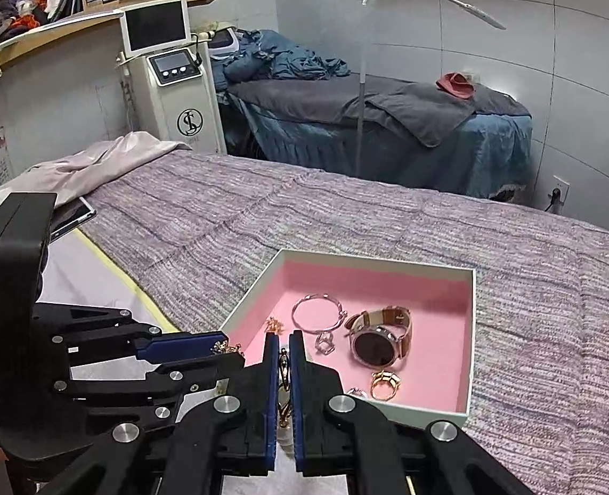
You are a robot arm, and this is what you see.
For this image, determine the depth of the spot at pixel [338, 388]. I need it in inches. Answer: around 3.5 inches
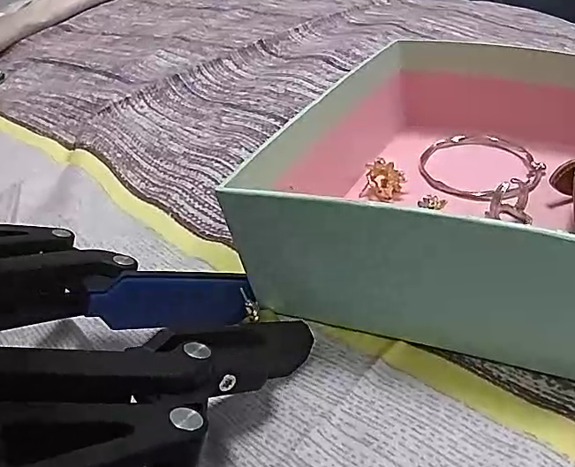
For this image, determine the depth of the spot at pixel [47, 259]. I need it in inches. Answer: around 5.8 inches
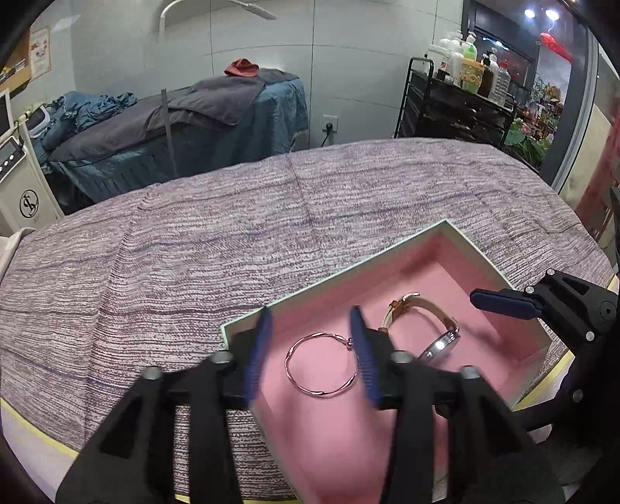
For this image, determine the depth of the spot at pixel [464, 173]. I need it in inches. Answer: around 12.0 inches
